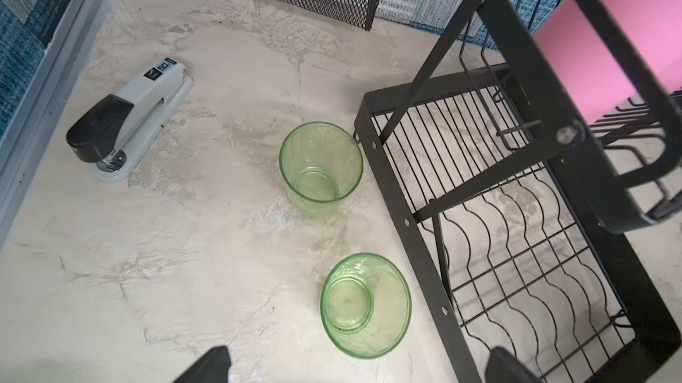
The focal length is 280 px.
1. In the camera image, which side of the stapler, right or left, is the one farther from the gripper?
Left.
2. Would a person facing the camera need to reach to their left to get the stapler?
No.
